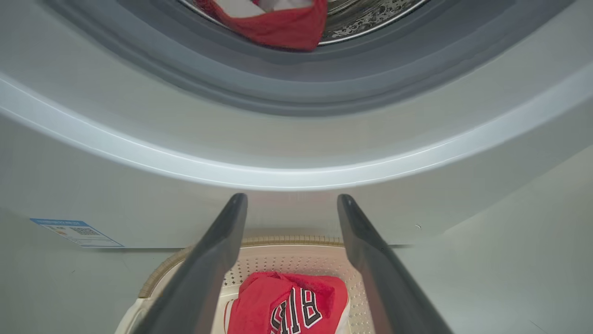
In the comparison between the point at 175,213 and the point at 217,141, the closer to the camera is the point at 217,141.
In the comparison between the point at 83,198 and the point at 174,137, the closer to the camera is the point at 174,137.
In the comparison between the point at 245,18 and the point at 207,178, the closer to the camera is the point at 245,18.
